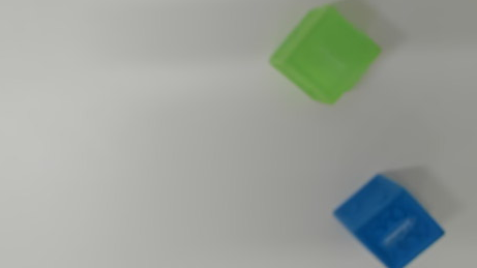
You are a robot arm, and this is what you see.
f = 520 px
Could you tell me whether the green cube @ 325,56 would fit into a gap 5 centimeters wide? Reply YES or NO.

NO

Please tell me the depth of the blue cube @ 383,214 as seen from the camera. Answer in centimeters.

42.8 centimeters

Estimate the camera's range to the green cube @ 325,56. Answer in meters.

0.404 meters

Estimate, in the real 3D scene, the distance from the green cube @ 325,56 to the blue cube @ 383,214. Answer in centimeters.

13.8 centimeters

